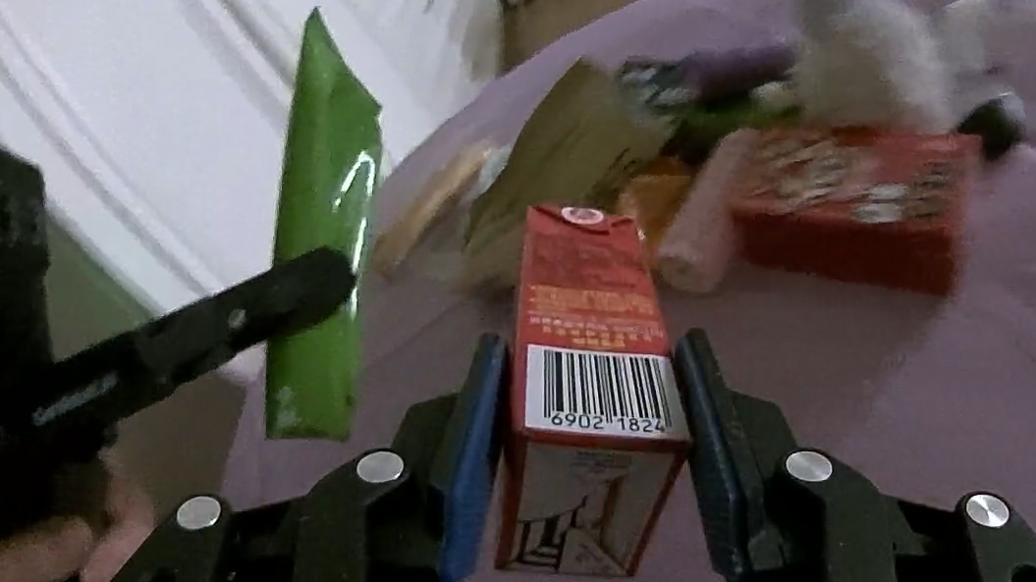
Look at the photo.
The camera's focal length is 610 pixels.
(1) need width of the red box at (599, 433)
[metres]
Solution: 0.030 metres
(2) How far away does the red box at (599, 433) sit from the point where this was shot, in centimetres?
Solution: 9.5 centimetres
